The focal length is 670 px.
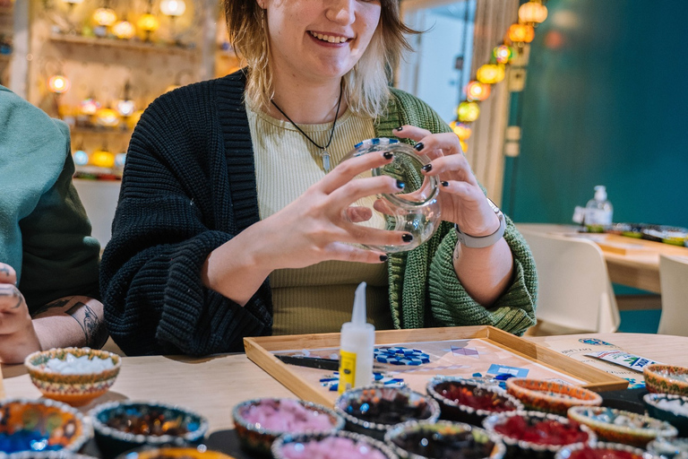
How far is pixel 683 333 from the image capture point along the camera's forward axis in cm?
230

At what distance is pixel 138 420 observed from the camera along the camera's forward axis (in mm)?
646

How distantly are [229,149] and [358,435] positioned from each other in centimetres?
84

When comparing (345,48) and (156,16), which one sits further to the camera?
(156,16)

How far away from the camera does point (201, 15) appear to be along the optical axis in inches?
230

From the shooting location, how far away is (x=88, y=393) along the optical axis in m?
0.73

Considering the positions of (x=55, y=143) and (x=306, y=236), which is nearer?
(x=306, y=236)

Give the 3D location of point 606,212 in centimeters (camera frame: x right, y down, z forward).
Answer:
(144, -10, 370)

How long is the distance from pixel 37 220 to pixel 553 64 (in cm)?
474

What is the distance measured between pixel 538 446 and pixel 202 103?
101 cm

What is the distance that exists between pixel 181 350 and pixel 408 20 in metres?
5.87

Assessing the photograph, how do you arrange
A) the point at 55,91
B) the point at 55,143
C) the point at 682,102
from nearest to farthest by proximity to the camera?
the point at 55,143, the point at 682,102, the point at 55,91

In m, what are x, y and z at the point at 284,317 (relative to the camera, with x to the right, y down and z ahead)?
(-0.12, 0.17, 1.33)

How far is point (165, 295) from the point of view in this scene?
1050mm

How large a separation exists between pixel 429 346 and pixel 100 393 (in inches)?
22.6

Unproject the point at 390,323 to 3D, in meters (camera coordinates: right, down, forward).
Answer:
(0.10, 0.20, 1.40)

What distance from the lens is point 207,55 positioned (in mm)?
5938

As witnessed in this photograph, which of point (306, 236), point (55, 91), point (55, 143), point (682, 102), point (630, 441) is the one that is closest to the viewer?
point (630, 441)

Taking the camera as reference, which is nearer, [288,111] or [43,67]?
[288,111]

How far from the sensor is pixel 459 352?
1114mm

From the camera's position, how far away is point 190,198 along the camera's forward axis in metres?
1.30

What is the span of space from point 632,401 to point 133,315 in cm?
78

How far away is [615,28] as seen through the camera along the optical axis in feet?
14.9
